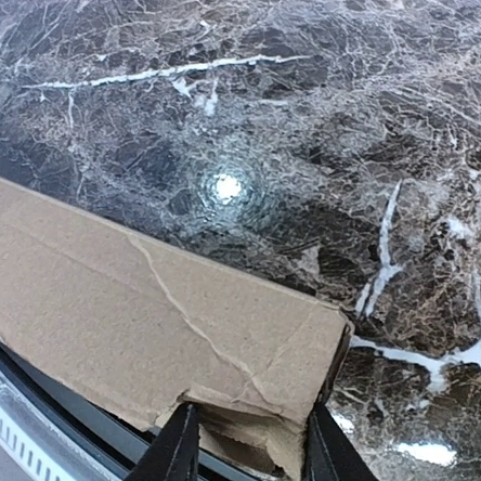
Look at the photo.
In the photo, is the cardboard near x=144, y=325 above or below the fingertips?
The cardboard near x=144, y=325 appears above the fingertips in the photo.
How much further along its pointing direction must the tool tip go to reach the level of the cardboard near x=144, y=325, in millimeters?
Estimated 15 mm.
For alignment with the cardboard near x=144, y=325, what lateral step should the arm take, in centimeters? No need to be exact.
3 cm to the left to line up with the cardboard near x=144, y=325.
